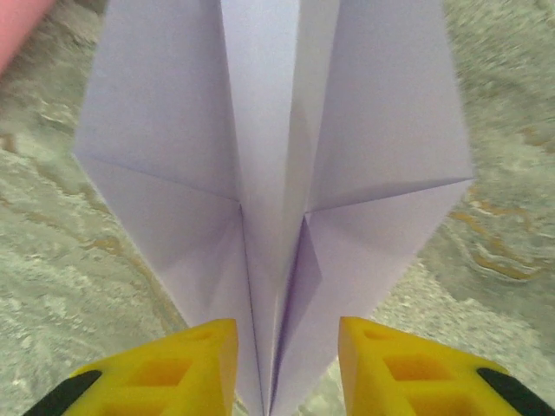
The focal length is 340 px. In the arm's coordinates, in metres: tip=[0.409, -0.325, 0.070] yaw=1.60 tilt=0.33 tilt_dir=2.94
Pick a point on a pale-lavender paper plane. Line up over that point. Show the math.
Pale-lavender paper plane: at (272, 145)
Going straight down, the gripper lands at: (281, 303)
Error right in the image: about -0.002 m
Error up in the image: about 0.052 m
Image right, in the arm's axes = (cos(yaw), sin(yaw)) = (cos(1.60), sin(1.60)) = (-0.029, 1.000)
Image up, in the arm's axes = (-sin(yaw), cos(yaw)) = (-1.000, -0.029)
Move = error right * image right + error up * image up = -0.002 * (-0.029, 1.000) + 0.052 * (-1.000, -0.029) = (-0.052, -0.004) m
New position = tip + move = (0.409, -0.325) + (-0.052, -0.004) = (0.357, -0.329) m
Distance to move = sqrt((-0.052)^2 + (-0.004)^2) = 0.052 m
Lined up before the move (within 0.02 m)? 0.052 >= 0.02, so no
